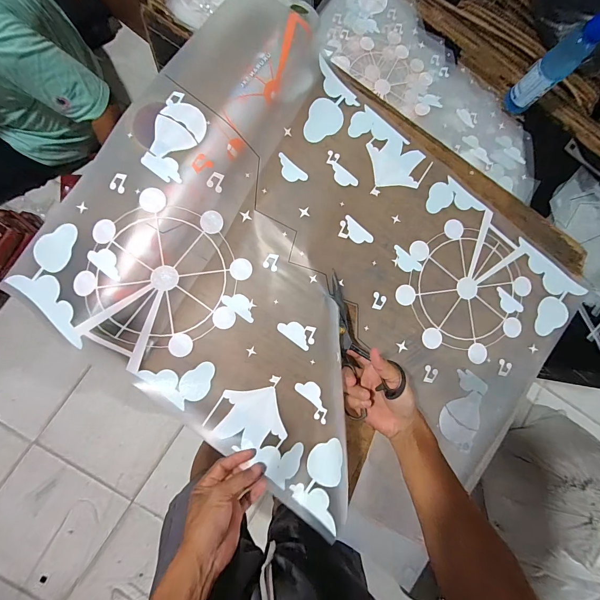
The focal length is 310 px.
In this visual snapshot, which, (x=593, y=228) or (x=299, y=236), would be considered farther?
(x=593, y=228)

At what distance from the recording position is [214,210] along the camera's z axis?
0.47 meters

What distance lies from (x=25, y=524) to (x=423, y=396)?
58.36 inches

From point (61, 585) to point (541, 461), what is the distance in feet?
5.75

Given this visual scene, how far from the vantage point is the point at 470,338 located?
0.53 m

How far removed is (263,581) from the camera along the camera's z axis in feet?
1.44

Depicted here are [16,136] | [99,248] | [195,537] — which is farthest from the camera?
[16,136]

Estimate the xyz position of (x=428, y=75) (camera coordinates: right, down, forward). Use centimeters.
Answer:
(31.2, -54.7, 71.1)

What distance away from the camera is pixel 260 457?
45.1 cm

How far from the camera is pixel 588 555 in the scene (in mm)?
854

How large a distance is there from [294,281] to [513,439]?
125.8 centimetres

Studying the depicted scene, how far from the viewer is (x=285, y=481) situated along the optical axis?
1.514 ft

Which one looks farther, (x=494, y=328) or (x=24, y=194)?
(x=24, y=194)

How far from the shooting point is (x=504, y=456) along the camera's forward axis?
1.17 m

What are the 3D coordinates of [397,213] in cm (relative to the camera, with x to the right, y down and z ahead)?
(17.1, -15.2, 52.3)

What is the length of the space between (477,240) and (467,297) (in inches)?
4.10

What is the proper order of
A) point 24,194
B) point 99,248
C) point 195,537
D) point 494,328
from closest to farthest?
1. point 195,537
2. point 99,248
3. point 494,328
4. point 24,194

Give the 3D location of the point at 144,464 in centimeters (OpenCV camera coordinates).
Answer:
(-56.9, 60.2, 120.3)

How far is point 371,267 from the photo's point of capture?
514 mm

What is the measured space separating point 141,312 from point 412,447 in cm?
42.0

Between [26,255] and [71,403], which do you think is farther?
[71,403]

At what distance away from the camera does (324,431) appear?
1.604 ft

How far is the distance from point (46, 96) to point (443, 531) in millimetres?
1247
